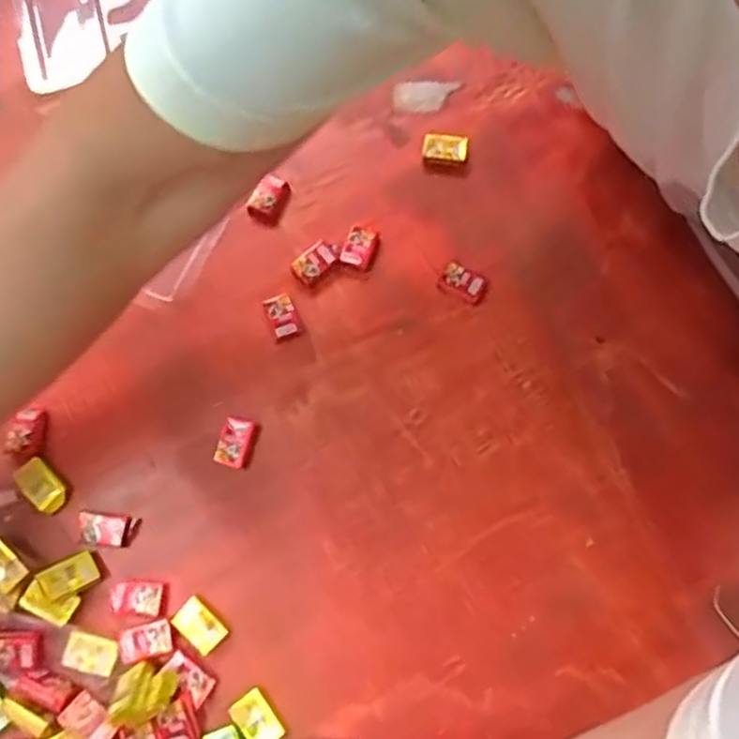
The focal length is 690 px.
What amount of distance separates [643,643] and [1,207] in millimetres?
353

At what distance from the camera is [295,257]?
40.6cm

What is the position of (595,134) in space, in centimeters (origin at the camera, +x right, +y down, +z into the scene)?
(14.1, -14.7, 43.2)

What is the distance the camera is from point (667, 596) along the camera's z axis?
1.155ft

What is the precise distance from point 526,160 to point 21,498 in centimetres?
34.8

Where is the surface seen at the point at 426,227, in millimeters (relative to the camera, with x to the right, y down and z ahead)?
(34, -85, 413)

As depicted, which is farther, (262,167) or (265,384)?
(265,384)

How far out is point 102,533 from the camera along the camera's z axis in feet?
1.171

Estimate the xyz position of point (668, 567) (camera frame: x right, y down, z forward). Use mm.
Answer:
(155, 103, 357)

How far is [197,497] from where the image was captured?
1.211ft

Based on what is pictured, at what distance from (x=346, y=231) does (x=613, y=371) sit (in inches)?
6.85

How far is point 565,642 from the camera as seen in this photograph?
13.67 inches

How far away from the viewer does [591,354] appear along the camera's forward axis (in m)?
0.391

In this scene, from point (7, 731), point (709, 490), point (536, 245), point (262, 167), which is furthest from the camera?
point (536, 245)

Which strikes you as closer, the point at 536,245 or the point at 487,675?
the point at 487,675

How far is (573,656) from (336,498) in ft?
0.470

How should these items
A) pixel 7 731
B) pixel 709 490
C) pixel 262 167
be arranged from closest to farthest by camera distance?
pixel 262 167 → pixel 7 731 → pixel 709 490

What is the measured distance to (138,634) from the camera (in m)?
0.341

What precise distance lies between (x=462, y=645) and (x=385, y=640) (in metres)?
0.039

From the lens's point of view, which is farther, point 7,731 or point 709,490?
point 709,490

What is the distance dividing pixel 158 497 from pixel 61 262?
0.465ft

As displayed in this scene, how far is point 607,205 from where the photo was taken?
0.417 m

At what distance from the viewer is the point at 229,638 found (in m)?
0.347
